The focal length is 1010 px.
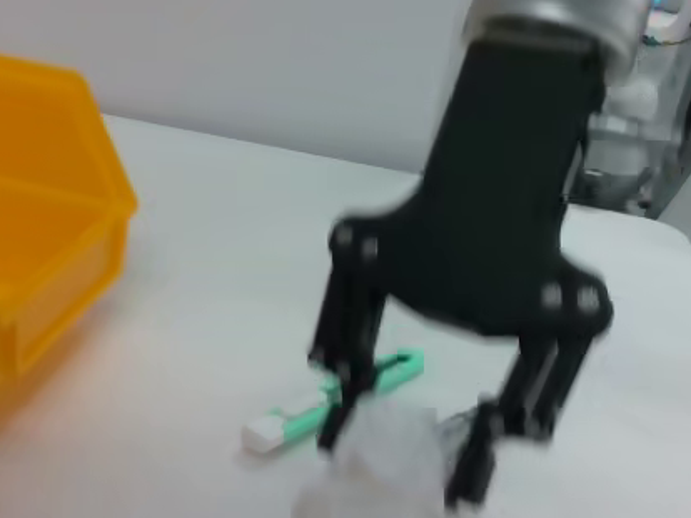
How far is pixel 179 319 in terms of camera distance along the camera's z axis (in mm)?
519

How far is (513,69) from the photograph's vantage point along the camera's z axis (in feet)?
1.152

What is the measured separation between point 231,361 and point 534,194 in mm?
203

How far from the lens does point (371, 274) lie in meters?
0.346

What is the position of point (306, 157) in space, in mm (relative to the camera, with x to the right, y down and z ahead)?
(-30, -78, 780)

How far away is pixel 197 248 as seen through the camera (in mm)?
601

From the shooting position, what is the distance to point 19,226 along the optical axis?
0.492 m

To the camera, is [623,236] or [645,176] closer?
[623,236]

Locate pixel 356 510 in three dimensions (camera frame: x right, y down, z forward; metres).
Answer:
(0.004, 0.098, 0.403)

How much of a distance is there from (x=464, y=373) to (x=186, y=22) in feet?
1.315

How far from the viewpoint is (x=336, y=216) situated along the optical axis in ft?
2.243

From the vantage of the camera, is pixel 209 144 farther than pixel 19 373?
Yes

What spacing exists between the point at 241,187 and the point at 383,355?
225 mm

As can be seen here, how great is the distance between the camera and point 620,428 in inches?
19.59

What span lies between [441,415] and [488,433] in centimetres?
12.4

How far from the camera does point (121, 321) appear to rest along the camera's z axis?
0.507 m

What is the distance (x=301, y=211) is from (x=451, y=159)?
341 mm

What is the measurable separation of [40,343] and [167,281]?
15.0 centimetres

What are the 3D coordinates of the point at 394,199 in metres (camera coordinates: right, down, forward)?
(0.035, -0.043, 0.732)

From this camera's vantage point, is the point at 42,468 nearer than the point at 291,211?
Yes

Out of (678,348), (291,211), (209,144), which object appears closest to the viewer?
(678,348)

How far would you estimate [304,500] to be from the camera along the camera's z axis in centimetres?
40.4

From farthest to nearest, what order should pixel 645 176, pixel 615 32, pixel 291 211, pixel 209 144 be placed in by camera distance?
pixel 645 176, pixel 209 144, pixel 291 211, pixel 615 32
